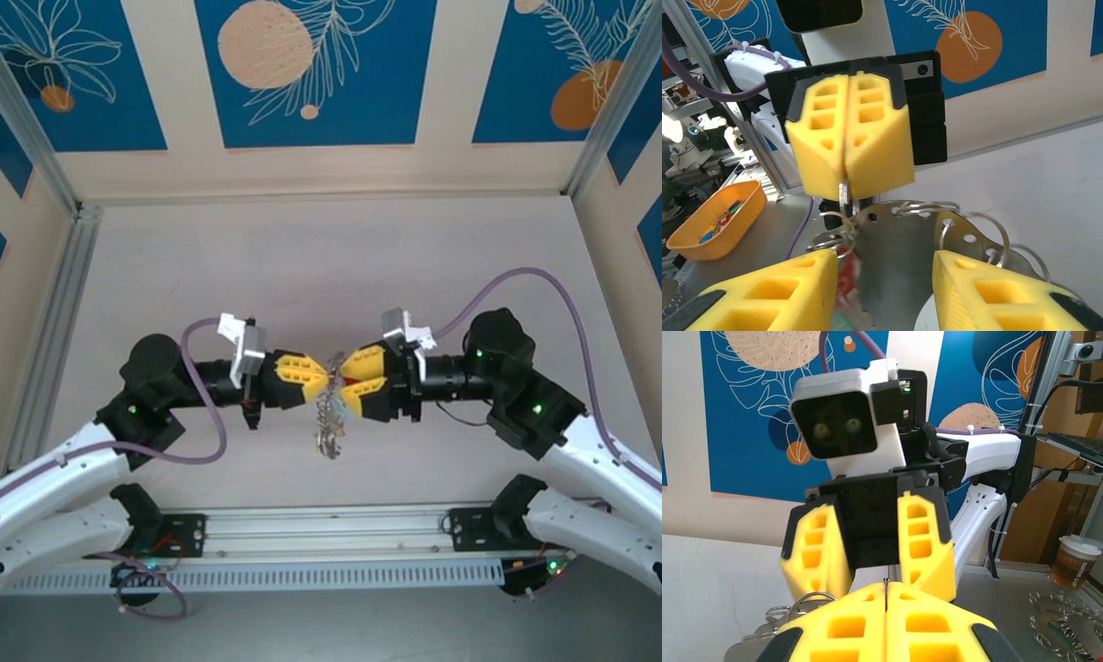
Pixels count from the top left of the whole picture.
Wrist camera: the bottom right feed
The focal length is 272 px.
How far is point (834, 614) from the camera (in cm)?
7.1
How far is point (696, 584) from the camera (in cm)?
56.2
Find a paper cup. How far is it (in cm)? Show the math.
Position in the image: (1074, 562)
Edges: (1060, 584), (1083, 540)
Span in pixels = sqrt((1083 - 1060)^2 + (584 - 540)^2) = 50 px
True span ≈ 13.8 cm
Depth = focal length * true span / span in pixels = 272 * 13.8 / 50 = 75.1 cm
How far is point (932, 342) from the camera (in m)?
0.612
